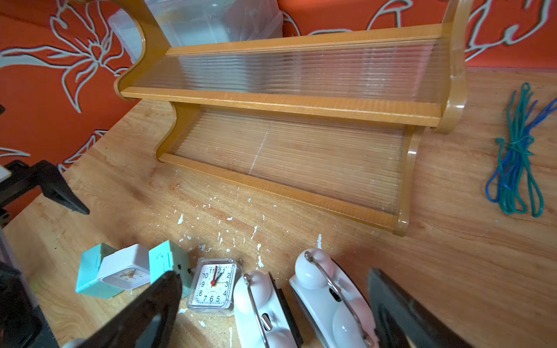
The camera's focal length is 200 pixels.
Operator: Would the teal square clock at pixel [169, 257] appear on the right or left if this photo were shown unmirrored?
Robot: left
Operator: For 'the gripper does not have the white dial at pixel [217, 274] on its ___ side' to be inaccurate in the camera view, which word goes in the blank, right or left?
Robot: left
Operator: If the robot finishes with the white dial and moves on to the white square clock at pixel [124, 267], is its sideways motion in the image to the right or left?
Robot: left
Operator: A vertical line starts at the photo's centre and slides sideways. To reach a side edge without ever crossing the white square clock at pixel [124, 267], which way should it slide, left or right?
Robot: right
